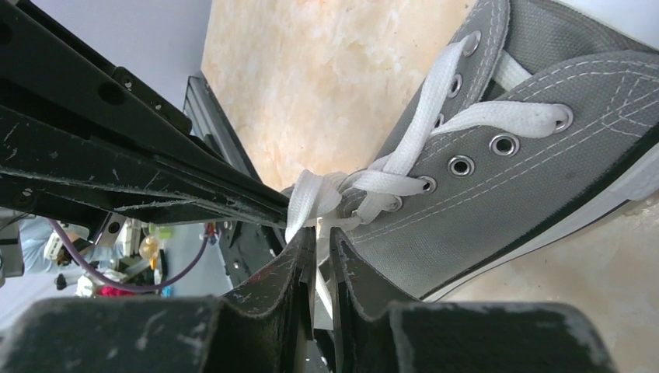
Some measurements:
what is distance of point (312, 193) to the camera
about 14.0 cm
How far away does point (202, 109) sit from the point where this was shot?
about 59.4 cm
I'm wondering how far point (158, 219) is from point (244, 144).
about 27.7 cm
